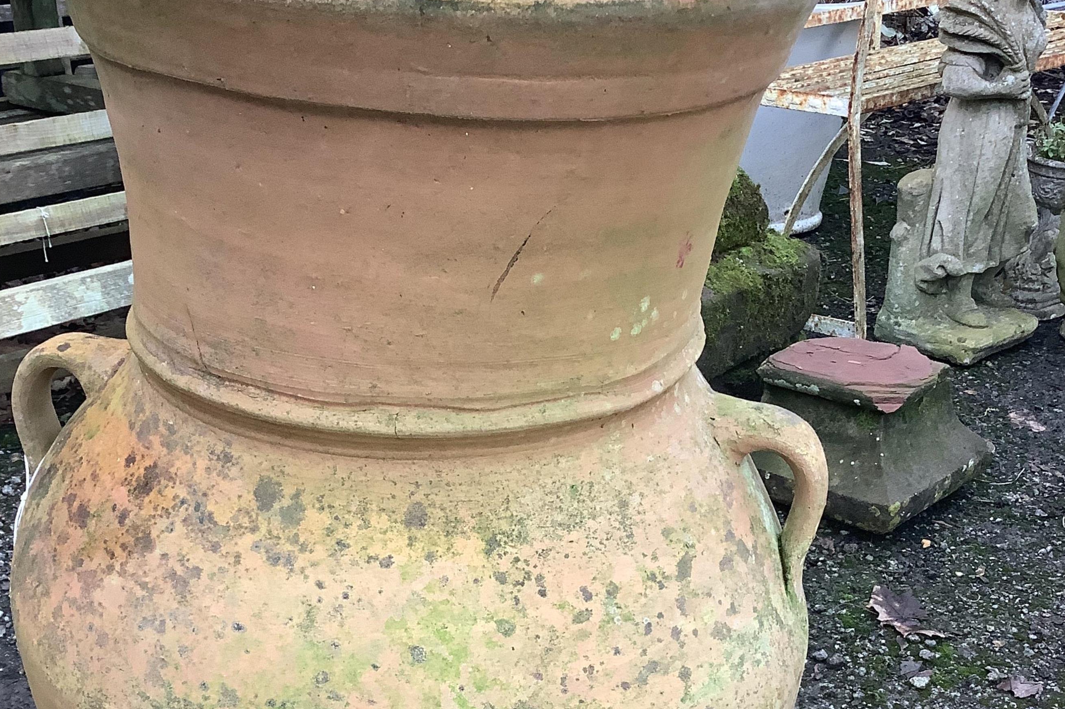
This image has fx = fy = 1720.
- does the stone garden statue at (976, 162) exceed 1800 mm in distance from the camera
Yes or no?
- Yes.
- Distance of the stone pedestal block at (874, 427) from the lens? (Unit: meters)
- Approx. 2.361 m.
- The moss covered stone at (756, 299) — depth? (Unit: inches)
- Approx. 103.5 in.
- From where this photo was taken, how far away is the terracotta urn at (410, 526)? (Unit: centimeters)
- Approx. 116.5 cm.
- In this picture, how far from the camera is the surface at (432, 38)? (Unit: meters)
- Approx. 1.067 m.
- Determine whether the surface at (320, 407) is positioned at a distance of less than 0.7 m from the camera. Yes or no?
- No.
